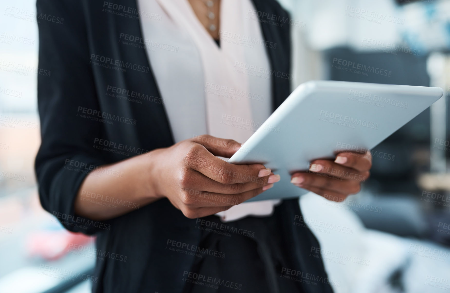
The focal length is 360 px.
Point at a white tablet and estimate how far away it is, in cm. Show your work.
Location: (328, 126)
Edge pixels: (229, 162), (440, 88)
Size in the image = sqrt((440 - 229)^2 + (162 - 88)^2) = 224 px
Actual size: about 24.0 cm
Distance from the camera = focal length * actual size / size in the image = 360 * 24.0 / 224 = 38.6 cm
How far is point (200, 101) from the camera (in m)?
0.580
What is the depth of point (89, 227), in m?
0.529
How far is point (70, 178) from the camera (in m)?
0.501
